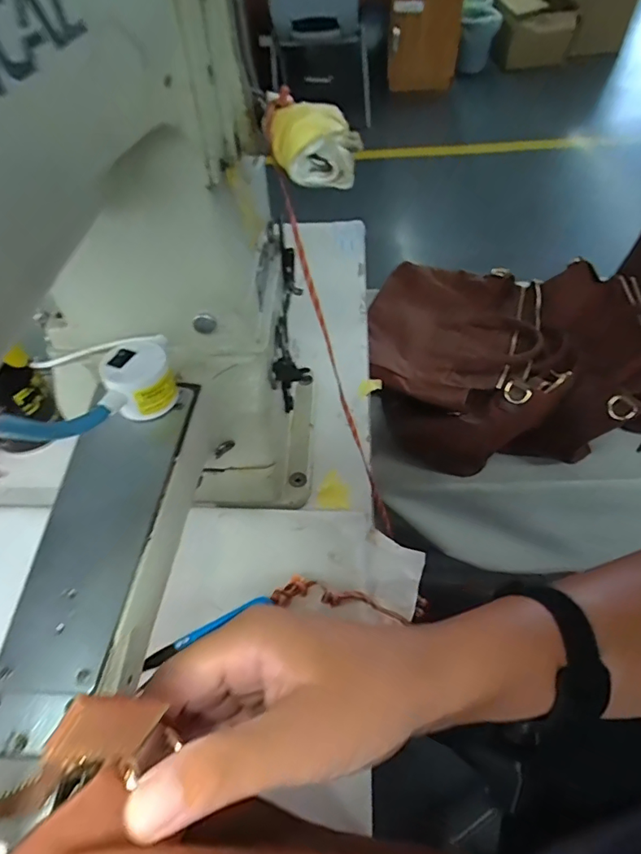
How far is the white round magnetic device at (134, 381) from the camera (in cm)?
28.8
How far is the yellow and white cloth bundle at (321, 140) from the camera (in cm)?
24.6
